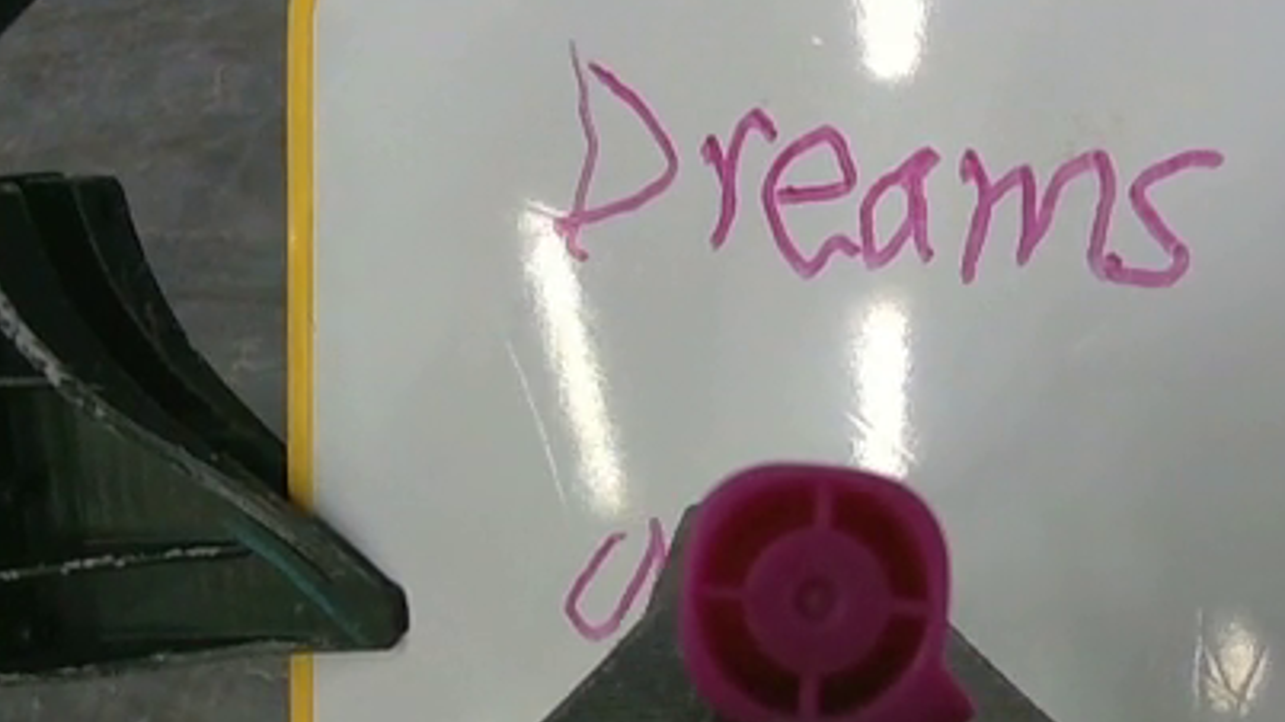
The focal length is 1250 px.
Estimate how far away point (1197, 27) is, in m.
0.19
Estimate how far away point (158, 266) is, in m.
0.47
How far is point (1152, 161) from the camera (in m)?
0.20
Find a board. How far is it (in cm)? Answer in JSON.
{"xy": [1273, 490], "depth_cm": 19.8}
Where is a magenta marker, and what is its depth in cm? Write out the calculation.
Position in the image: (816, 618)
Edges: (679, 618), (947, 618)
Apparent size = 947 − 679 = 268 px
True size ≈ 1.5 cm
Distance = focal length × true size ÷ apparent size = 1250 × 1.5 ÷ 268 = 7.0 cm
